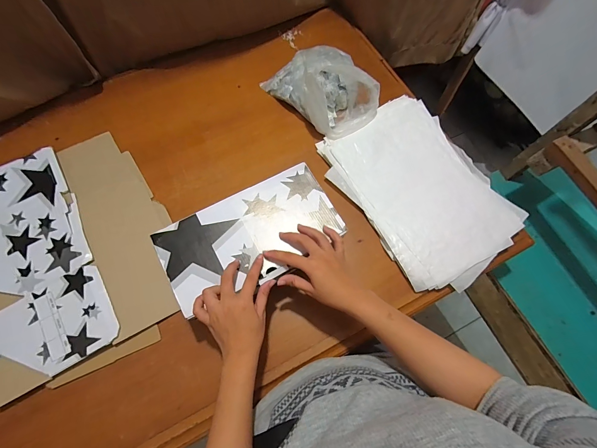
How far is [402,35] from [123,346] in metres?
0.999

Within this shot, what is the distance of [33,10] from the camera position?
52.3 centimetres

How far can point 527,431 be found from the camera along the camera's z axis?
260mm

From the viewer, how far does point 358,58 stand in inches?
30.38

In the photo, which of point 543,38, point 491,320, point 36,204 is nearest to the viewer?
point 36,204

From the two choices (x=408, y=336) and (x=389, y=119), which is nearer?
(x=408, y=336)

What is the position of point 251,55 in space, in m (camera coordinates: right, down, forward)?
(-0.122, -0.432, 0.764)

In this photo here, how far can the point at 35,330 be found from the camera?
19.32 inches

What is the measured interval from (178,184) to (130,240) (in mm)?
145

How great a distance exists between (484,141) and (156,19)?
1664 mm

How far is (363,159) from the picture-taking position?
62.8 cm

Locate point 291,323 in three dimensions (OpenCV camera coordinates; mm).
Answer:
(-13, 176, 529)

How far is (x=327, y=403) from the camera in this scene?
0.326 meters

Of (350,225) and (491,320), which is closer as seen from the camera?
(350,225)

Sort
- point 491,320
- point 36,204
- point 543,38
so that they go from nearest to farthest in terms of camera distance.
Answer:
point 36,204
point 543,38
point 491,320

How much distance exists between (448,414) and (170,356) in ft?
1.443

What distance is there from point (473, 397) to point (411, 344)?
0.082m

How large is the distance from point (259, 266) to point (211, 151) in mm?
333

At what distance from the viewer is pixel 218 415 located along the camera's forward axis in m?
0.360

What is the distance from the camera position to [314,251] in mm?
441

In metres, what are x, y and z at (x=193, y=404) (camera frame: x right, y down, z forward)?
(-0.169, 0.292, 0.481)

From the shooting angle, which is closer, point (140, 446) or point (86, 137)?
point (140, 446)

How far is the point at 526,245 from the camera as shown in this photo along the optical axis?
609 mm
